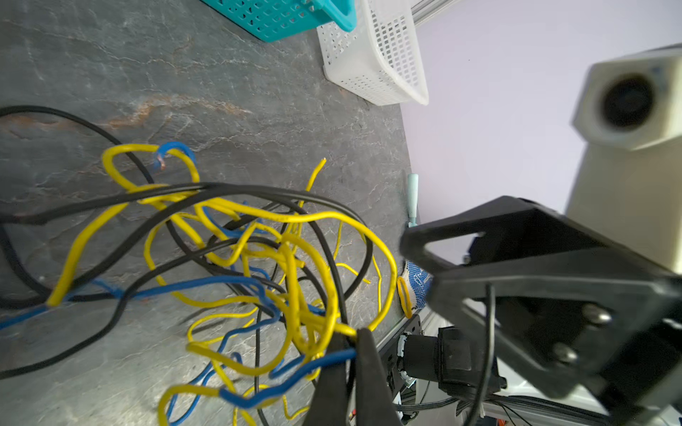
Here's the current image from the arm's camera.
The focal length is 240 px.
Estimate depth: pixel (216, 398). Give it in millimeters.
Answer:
183 mm.
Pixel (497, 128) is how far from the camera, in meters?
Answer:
0.618 m.
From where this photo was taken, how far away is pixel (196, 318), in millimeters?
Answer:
182 mm.
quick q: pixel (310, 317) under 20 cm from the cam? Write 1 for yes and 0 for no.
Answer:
1
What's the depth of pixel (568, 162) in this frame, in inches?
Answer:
21.6 in.
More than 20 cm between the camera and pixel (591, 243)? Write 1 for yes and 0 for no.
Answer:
0
